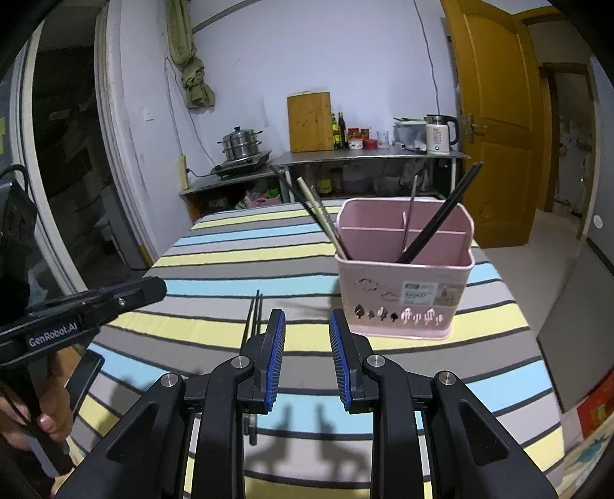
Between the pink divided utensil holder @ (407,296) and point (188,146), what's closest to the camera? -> The pink divided utensil holder @ (407,296)
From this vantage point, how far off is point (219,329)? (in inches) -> 12.6in
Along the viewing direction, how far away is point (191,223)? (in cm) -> 151.2cm
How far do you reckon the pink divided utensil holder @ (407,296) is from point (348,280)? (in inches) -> 2.6in
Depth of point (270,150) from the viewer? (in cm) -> 153.0cm
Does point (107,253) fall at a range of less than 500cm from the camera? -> Yes
